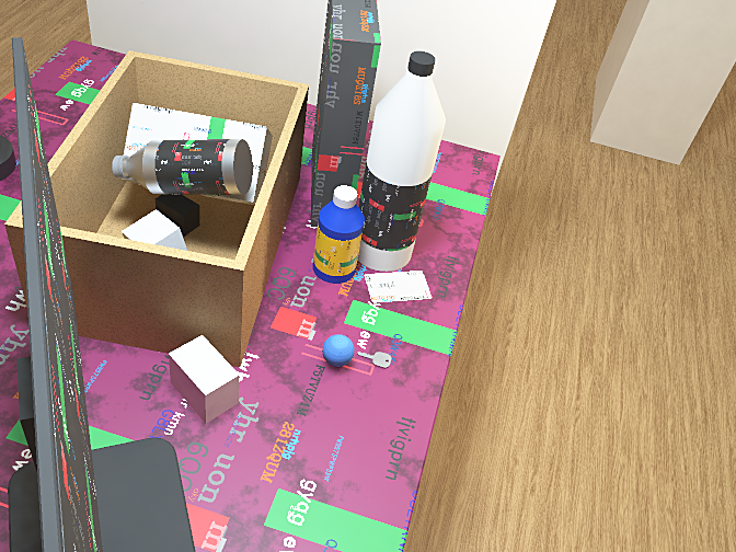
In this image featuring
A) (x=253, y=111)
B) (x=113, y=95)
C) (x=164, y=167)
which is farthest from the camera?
(x=253, y=111)

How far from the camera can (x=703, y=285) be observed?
221.8 centimetres

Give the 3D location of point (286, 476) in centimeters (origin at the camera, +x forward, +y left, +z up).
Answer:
(82.8, 9.0, -22.0)

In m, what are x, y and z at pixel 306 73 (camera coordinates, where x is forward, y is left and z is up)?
(1.392, 0.114, 0.372)

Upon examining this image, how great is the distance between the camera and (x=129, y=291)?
0.848m

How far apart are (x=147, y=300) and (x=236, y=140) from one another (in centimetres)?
22.8

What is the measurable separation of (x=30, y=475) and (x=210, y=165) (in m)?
0.403

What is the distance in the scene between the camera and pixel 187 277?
819 mm

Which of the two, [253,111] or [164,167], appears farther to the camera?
[253,111]

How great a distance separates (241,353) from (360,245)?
0.248m

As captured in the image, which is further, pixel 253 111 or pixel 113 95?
pixel 253 111

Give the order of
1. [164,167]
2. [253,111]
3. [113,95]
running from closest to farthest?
[164,167] < [113,95] < [253,111]

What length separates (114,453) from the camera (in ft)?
2.644

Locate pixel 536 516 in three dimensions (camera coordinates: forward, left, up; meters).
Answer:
(1.622, -0.357, -0.512)

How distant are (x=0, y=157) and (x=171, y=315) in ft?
1.387

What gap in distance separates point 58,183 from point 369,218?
1.283ft

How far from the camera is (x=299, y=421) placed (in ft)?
2.887

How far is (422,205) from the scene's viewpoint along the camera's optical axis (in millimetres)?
1012

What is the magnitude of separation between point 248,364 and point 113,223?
0.308 metres

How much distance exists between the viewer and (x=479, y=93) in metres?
1.330

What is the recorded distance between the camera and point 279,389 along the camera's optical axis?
2.975ft

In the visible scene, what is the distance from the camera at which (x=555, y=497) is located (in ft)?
5.447
